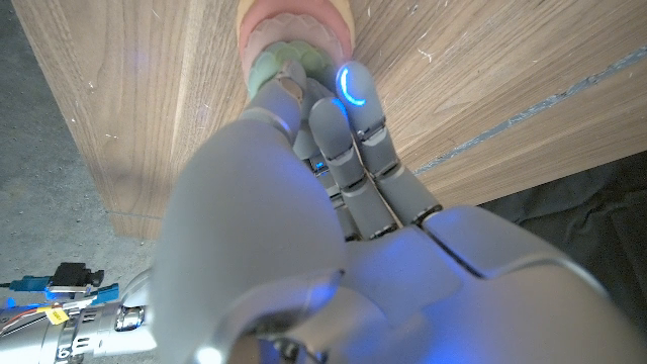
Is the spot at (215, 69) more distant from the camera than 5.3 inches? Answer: yes
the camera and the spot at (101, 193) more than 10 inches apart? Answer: yes
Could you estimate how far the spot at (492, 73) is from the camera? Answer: About 8.8 inches.
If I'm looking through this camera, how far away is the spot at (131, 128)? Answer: The spot at (131, 128) sits about 10.8 inches away.
